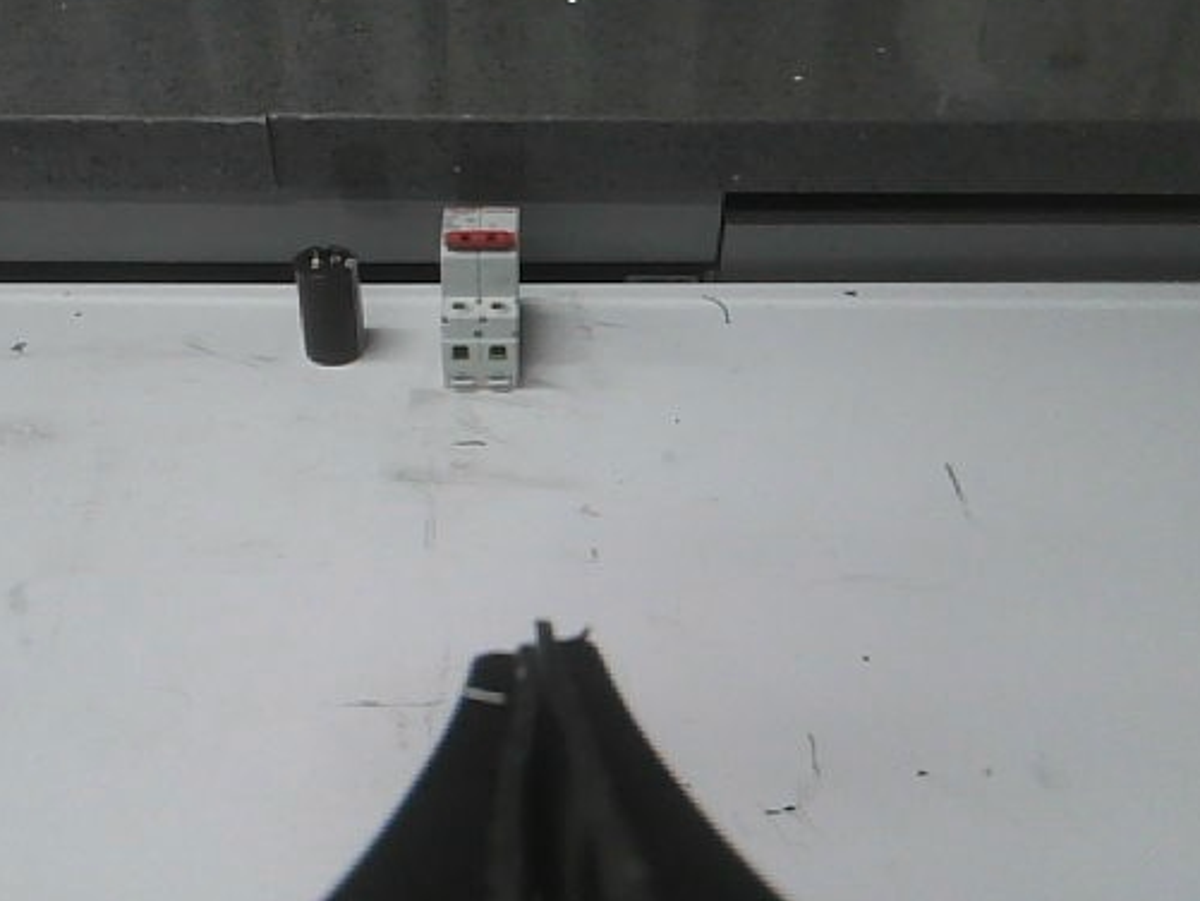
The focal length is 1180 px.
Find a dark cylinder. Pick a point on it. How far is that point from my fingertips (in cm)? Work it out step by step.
Where the fingertips would meet: pixel (549, 739), depth ≈ 11.7 cm
Dark cylinder: pixel (326, 269), depth ≈ 54.4 cm
Forward = object depth − fingertip depth = 54.4 − 11.7 = 42.7 cm
Right of the fingertips ≈ -9.2 cm
Down from the fingertips ≈ -9.9 cm
Total distance = √(forward² + right² + down²) = √(42.7² + (-9.2)² + (-9.9)²) = 44.8 cm
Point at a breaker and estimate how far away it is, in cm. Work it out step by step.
Location: (482, 238)
Opposite edges: (478, 206), (481, 386)
Apparent size = √((481 − 478)² + (386 − 206)²) = 180 px
Real size ≈ 8.3 cm
Depth = focal length × real size / apparent size = 1180 × 8.3 / 180 = 54.4 cm
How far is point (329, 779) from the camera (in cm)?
38.9
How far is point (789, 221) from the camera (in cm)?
61.8
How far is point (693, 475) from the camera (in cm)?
50.7
